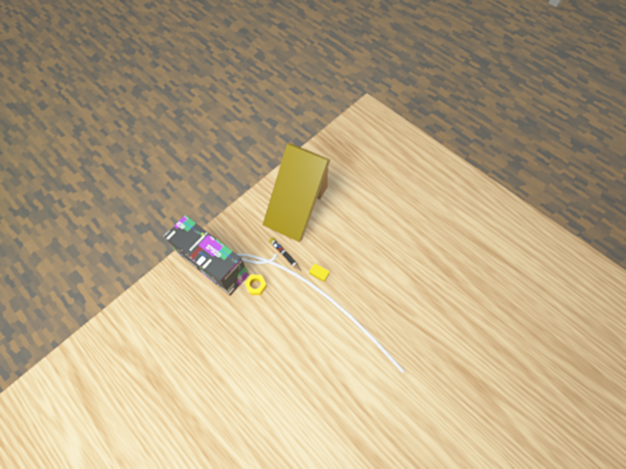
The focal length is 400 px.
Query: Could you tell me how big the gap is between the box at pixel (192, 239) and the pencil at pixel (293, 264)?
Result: about 2.6 inches
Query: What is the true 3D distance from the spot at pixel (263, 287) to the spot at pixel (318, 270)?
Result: about 3.9 inches
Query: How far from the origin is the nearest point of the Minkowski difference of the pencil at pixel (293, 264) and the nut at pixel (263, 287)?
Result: about 2.1 inches
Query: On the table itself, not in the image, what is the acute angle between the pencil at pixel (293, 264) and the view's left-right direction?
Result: about 48°
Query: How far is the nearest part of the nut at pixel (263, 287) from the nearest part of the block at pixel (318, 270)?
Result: about 3.1 inches
